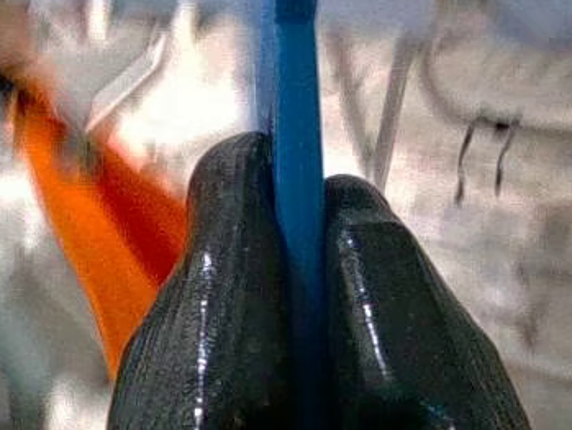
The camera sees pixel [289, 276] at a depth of seven centimetres.
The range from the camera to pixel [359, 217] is eight centimetres.
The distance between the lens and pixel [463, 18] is forty-one centimetres.
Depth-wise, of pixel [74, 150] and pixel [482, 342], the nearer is pixel [482, 342].
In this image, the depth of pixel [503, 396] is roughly six centimetres.
